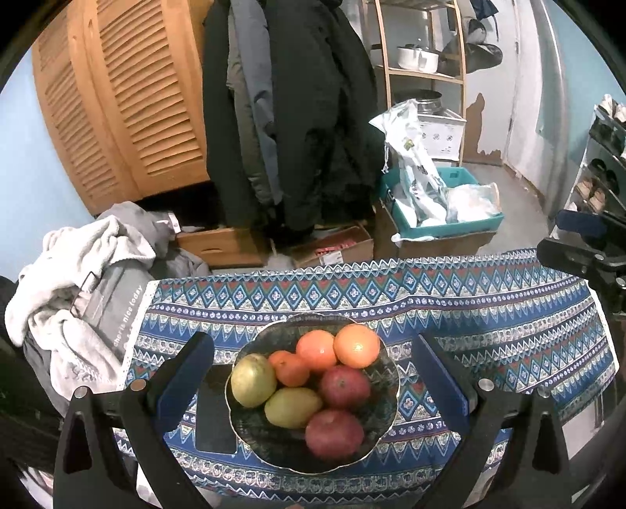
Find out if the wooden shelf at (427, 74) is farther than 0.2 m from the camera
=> Yes.
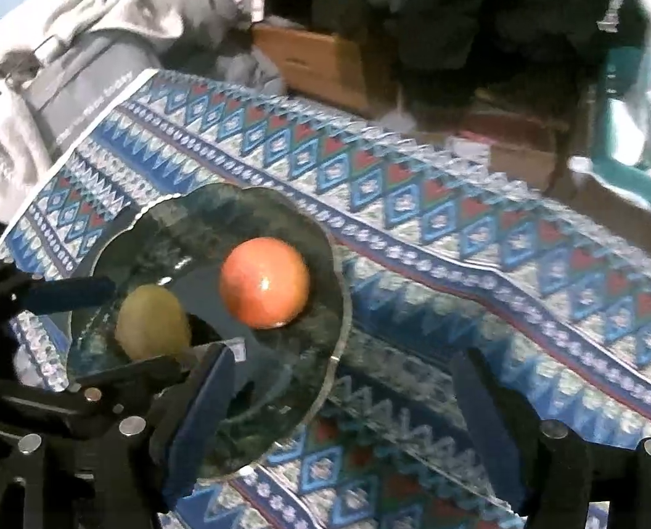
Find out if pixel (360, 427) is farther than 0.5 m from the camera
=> No.
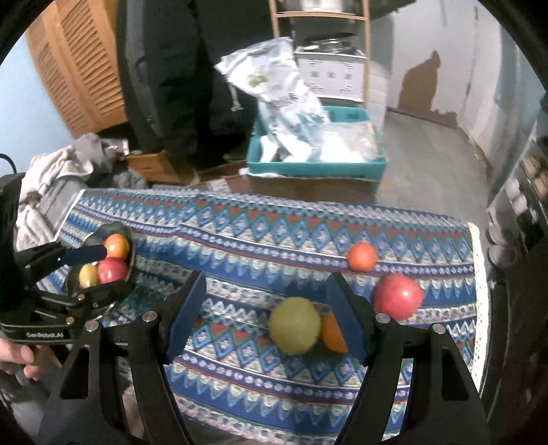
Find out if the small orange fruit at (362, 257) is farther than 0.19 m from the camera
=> Yes.
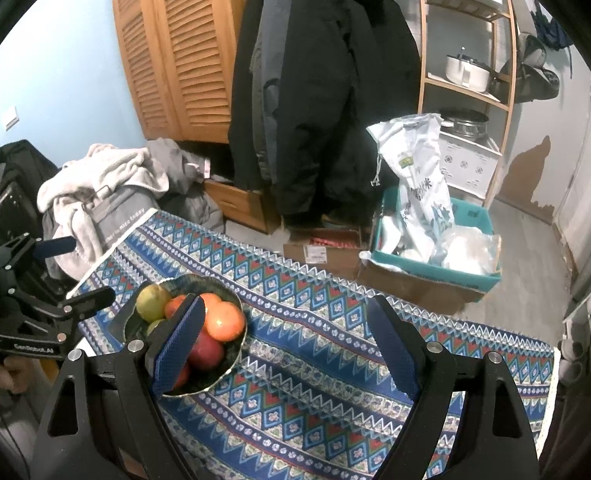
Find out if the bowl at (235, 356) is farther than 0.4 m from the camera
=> No.
